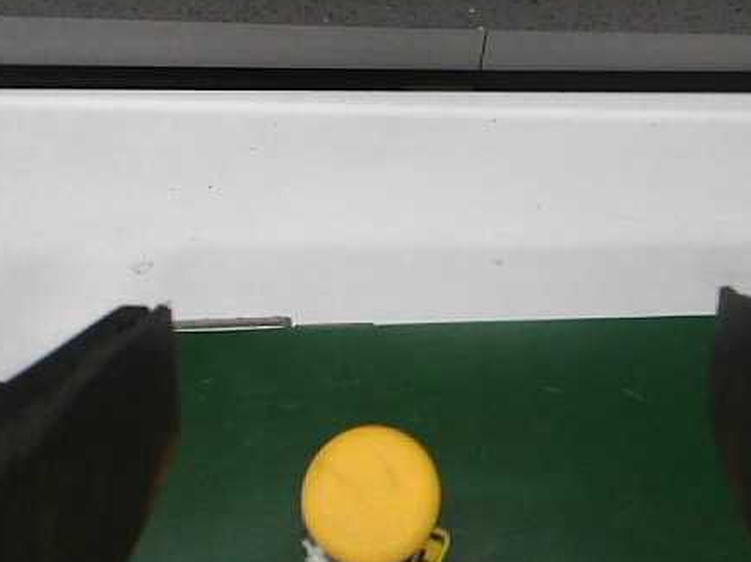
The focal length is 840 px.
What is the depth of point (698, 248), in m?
0.450
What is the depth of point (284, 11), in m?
0.442
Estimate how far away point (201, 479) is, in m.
0.300
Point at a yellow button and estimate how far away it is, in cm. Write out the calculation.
Pixel: (370, 494)
Opposite edges: (301, 497), (440, 497)
Size in the image = 440 - 301 = 139 px
Real size ≈ 4.3 cm
Depth = focal length * real size / size in the image = 840 * 4.3 / 139 = 26.0 cm
